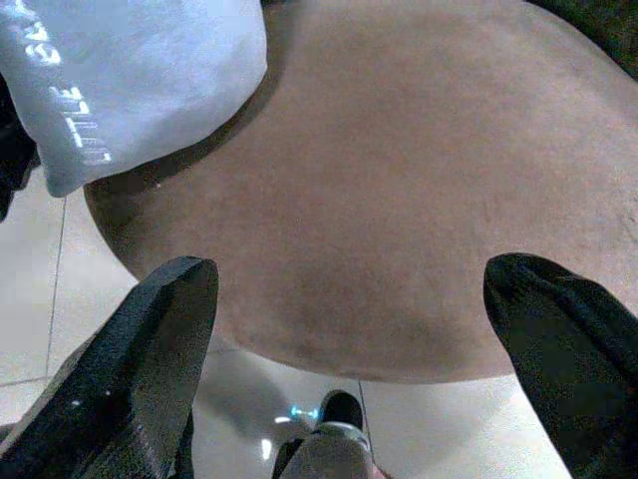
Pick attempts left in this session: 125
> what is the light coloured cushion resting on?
The brown rounded surface
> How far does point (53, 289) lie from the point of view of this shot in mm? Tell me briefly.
About 812 millimetres from the camera.
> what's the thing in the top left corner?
A pale pillow with lettering
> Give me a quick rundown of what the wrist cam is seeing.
The camera looks down at a large brown rounded surface, probably a padded seat, with a pale lettered cushion at the upper left. Light floor tiles show below and to the left. Dark gripper fingers come in from the left and right edges, and another dark-tipped part pokes in at the bottom.
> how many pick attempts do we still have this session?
There are 125 pick attempts left in this session.
